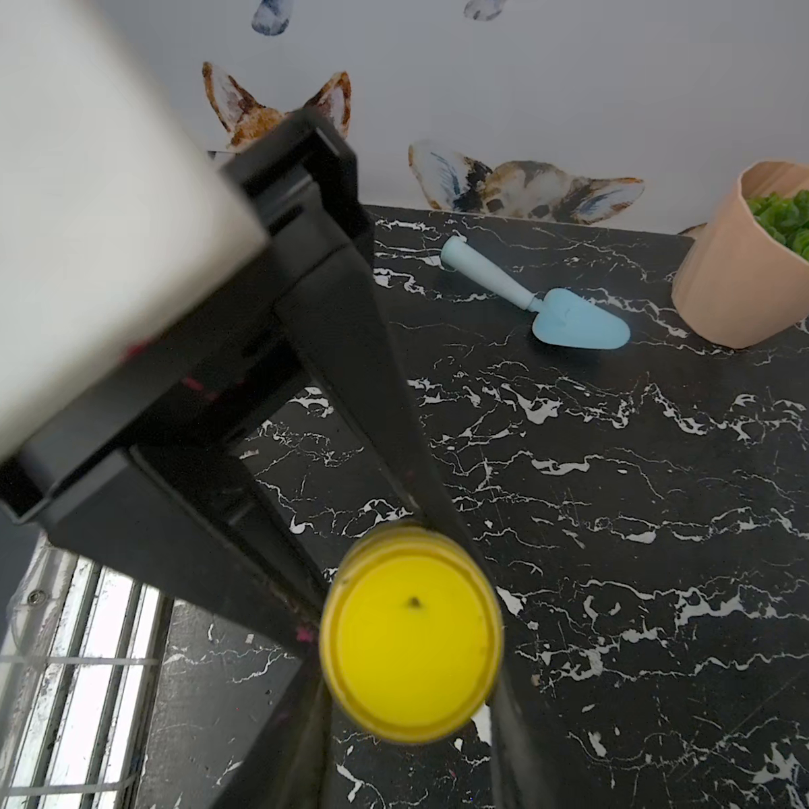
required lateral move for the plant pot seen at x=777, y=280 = right
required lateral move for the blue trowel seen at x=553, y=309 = right
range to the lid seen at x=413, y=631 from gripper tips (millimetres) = 21
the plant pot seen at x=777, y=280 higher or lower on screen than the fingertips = higher
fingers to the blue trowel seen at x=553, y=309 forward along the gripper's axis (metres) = 0.381
